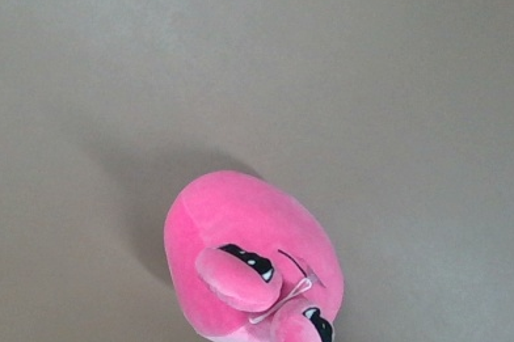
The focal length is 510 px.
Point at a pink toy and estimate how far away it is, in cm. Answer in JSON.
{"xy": [257, 281], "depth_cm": 33.8}
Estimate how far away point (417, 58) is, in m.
0.501
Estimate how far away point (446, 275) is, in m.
0.537
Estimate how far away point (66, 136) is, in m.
0.527
